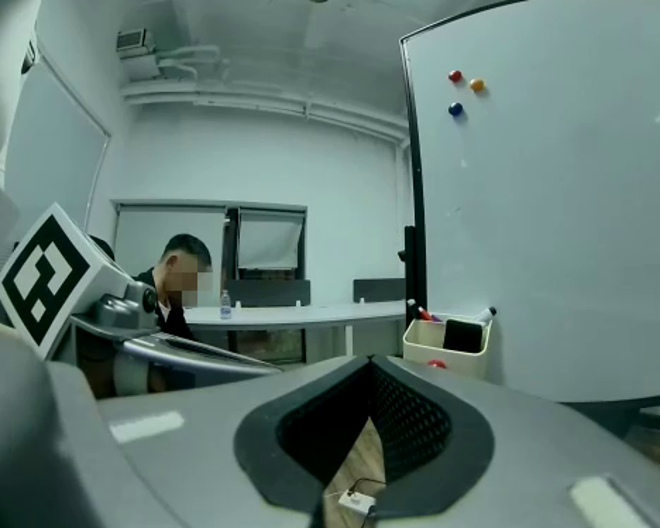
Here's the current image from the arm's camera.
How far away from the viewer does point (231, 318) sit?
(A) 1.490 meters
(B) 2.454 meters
A
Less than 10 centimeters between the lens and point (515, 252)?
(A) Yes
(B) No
B
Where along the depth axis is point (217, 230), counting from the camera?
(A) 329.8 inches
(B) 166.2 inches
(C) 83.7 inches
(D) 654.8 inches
C
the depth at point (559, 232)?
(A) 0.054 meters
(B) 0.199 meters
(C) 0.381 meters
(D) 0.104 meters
B
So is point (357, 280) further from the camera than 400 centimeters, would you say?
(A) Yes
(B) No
B
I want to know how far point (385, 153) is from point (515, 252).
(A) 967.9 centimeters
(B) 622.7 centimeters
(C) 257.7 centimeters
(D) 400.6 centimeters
C
